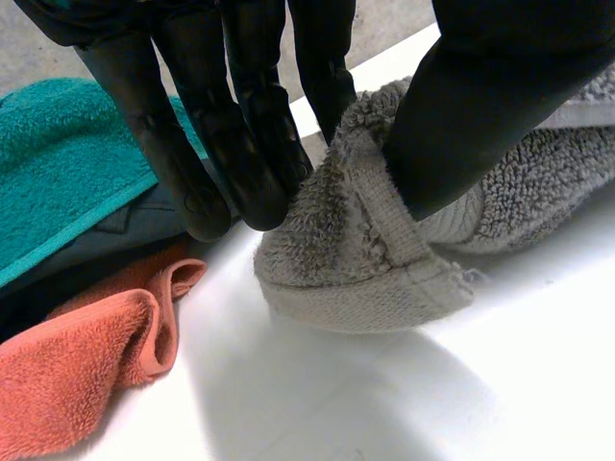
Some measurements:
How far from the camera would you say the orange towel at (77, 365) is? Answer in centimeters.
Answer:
About 17.1 centimeters from the camera.
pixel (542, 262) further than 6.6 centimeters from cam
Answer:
yes
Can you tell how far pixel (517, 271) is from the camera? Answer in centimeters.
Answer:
15.3 centimeters from the camera.
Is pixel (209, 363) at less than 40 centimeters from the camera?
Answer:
yes
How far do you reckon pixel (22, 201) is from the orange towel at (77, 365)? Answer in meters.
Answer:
Straight line: 0.092 meters.
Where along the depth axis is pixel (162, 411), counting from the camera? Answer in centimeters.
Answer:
17.8 centimeters, roughly.
